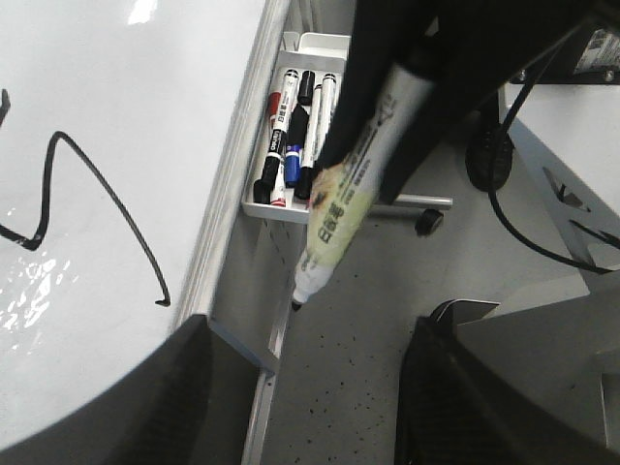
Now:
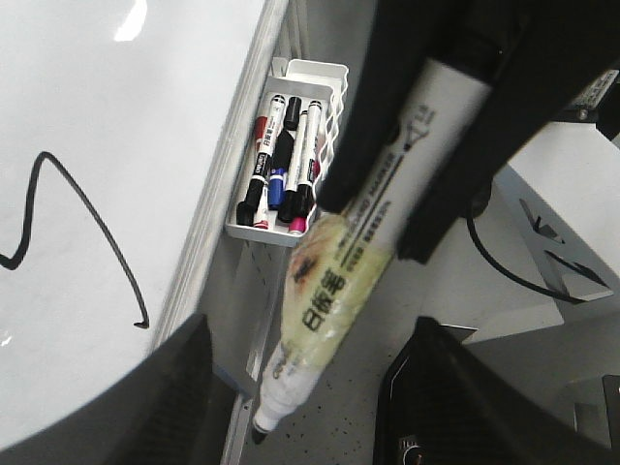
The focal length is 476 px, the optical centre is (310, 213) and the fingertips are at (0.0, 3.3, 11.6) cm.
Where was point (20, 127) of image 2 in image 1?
[34, 107]
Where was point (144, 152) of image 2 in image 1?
[158, 130]
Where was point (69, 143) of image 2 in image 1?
[83, 123]
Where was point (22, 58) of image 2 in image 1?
[33, 39]
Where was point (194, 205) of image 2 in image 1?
[210, 182]
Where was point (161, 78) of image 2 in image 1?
[173, 58]
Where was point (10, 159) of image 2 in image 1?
[24, 139]
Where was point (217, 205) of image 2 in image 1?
[233, 183]
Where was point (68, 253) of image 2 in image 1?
[87, 232]
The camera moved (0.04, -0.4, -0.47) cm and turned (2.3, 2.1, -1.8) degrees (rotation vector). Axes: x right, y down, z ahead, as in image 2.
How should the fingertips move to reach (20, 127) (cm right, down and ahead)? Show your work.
In image 1: (34, 107)
Lens distortion: small, but the point shifts too little to triangulate reliably
Depth by eye: about 24.0 cm
Right of the camera: about -14.4 cm
Down from the camera: about -4.3 cm
From the fingertips = (right, down, depth) - fingertips = (-14.4, -4.3, 24.0) - (0.0, 3.3, 11.6) = (-14.4, -7.6, 12.4) cm
Would closing now pinch that exact spot? no
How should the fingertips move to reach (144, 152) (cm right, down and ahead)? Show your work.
In image 1: (158, 130)
Lens distortion: small
Corrected for the turn = (158, 130) rotated by (-2.3, -2.1, 1.8) degrees = (142, 144)
Shift in y = 144 - 152 = -8 px, too small to triangulate
Depth by eye: about 28.4 cm
Right of the camera = (x - centre x) * depth / focal length = (144 - 310) * 28.4 / 476 = -9.9 cm
Down from the camera = (y - centre y) * depth / focal length = (152 - 213) * 28.4 / 476 = -3.6 cm
From the fingertips = (right, down, depth) - fingertips = (-9.9, -3.6, 28.4) - (0.0, 3.3, 11.6) = (-9.9, -6.9, 16.8) cm
Would closing now pinch that exact spot? no
